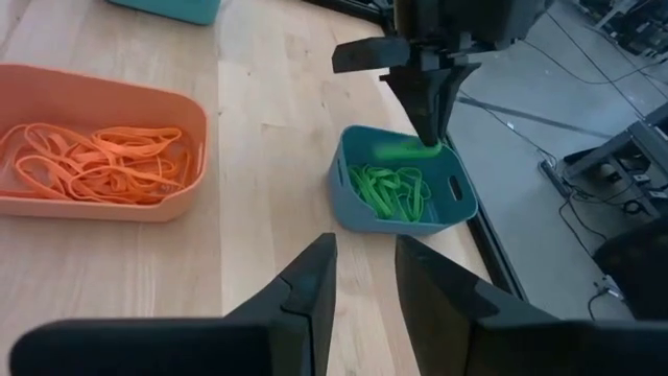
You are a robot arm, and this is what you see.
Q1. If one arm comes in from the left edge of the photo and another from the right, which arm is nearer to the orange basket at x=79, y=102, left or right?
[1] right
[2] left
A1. 2

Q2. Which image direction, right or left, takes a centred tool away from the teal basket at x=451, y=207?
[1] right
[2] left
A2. 2

